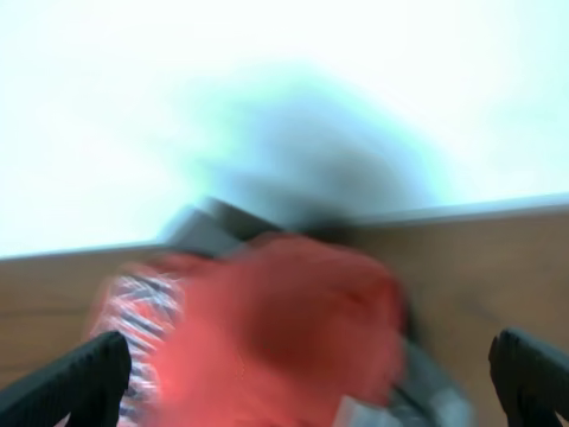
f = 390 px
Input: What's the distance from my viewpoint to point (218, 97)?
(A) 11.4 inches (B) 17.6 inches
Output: (A) 11.4 inches
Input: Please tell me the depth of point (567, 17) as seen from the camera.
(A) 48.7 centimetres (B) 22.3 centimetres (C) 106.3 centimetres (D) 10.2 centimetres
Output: (B) 22.3 centimetres
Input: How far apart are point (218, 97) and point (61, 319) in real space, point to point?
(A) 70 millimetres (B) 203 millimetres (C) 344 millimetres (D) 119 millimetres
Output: (C) 344 millimetres
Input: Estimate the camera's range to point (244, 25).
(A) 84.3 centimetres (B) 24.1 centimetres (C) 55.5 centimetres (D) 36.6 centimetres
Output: (B) 24.1 centimetres
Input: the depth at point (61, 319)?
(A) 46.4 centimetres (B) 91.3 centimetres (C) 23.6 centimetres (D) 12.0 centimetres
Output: (A) 46.4 centimetres
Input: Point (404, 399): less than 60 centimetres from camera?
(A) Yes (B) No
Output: (A) Yes
